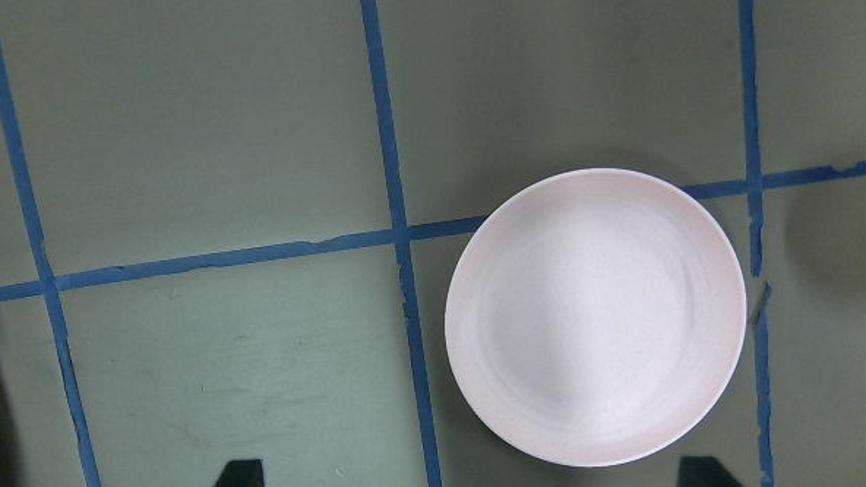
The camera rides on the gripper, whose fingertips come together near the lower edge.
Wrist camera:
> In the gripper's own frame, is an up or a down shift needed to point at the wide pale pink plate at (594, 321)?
Down
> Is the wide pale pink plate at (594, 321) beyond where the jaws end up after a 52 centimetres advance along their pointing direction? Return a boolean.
False
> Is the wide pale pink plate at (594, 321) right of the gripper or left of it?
Right
